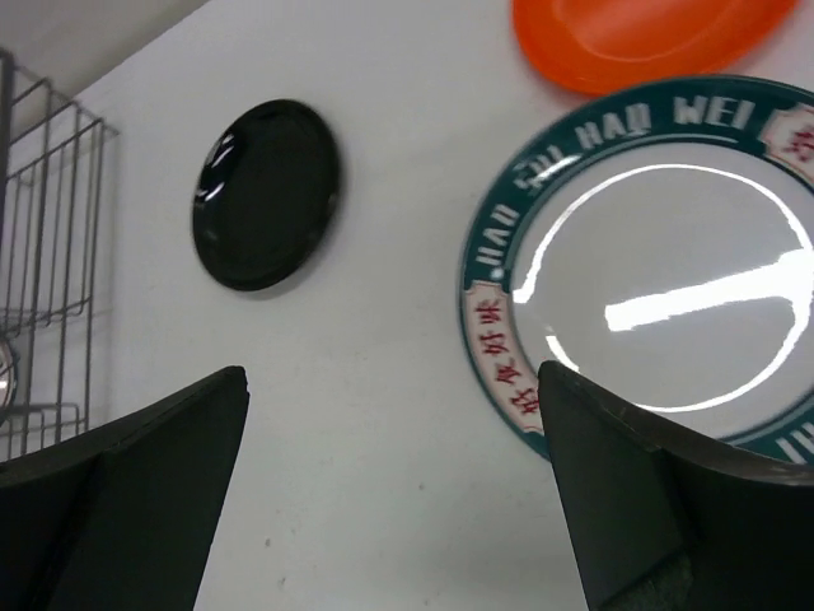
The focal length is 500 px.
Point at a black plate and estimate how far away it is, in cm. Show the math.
Pixel: (263, 206)
Opposite edges: (228, 285), (303, 104)
Size in the image = √((303 − 228)² + (285 − 104)²) = 196 px
Actual size ≈ 14.6 cm
Distance from the camera = focal length × actual size / size in the image = 500 × 14.6 / 196 = 37.2 cm
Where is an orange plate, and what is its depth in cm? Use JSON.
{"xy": [592, 45], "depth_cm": 28.0}
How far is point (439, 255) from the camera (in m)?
0.314
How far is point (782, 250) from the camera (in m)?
0.227
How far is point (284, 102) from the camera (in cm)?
38.1
